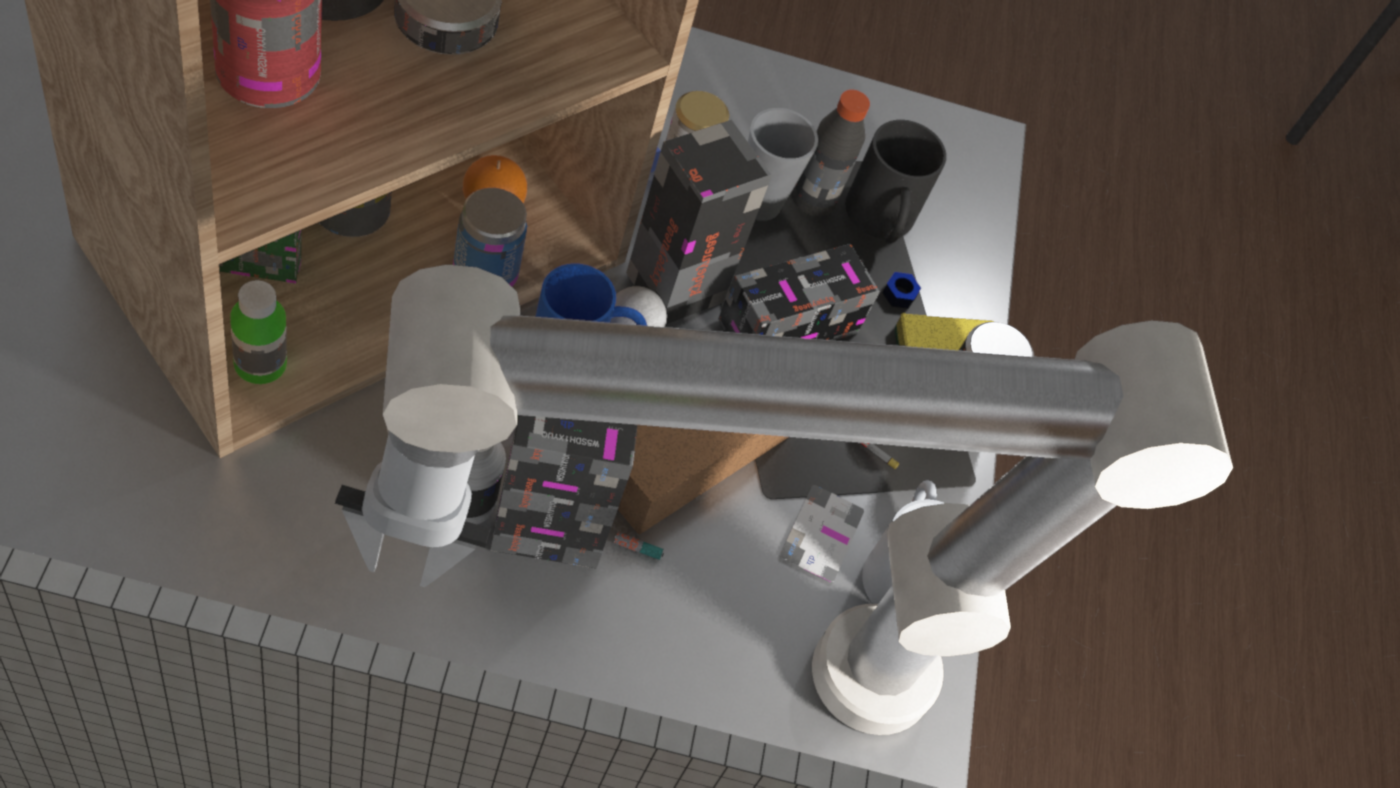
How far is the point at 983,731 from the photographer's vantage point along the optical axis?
2197 millimetres

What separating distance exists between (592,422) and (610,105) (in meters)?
0.341

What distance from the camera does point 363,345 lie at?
143.1 centimetres

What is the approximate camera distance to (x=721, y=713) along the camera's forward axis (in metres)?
1.327

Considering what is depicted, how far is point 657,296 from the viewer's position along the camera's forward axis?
4.869 ft

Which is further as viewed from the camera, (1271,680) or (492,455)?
(1271,680)

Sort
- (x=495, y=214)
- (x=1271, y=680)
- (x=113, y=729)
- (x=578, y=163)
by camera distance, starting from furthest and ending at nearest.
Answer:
1. (x=1271, y=680)
2. (x=578, y=163)
3. (x=495, y=214)
4. (x=113, y=729)

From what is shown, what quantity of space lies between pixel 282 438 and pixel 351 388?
7.6cm

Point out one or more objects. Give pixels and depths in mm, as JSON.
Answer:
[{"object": "battery", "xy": [639, 546], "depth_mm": 1384}]

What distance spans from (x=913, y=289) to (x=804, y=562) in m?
0.336

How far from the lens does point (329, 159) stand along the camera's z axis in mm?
1190

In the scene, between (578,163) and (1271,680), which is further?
(1271,680)

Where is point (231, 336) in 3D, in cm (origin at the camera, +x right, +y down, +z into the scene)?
(-42.0, -5.2, 140.7)

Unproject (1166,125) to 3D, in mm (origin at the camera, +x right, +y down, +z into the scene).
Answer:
(873, -503, 2935)

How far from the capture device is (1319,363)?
2.697 m

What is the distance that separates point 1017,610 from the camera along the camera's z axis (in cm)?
231.2

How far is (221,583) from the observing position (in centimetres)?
129.6

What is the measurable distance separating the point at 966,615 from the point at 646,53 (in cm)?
53.5
